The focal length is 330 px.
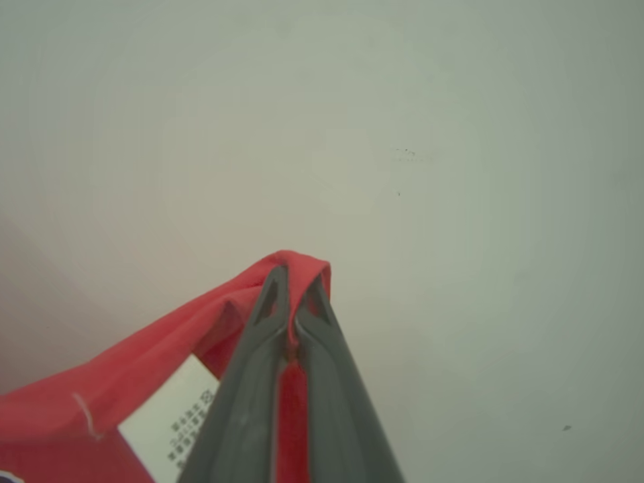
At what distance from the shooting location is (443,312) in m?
0.273

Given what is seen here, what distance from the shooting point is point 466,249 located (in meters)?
0.272

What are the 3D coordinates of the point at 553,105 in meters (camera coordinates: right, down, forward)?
(0.168, -0.098, 0.250)

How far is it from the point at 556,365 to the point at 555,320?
34mm

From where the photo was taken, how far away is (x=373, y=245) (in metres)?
0.286

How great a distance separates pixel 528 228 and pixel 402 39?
0.175 meters

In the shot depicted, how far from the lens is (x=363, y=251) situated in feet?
0.942

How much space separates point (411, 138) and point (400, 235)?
7.7 cm

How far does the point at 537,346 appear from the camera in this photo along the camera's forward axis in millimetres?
244

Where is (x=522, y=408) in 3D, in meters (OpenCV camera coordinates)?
(0.158, 0.132, 0.254)

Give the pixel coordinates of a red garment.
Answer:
(76, 396)

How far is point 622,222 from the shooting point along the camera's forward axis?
0.246m

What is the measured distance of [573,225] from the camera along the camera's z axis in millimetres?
251

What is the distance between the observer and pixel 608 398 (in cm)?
24.0

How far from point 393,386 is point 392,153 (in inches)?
7.87
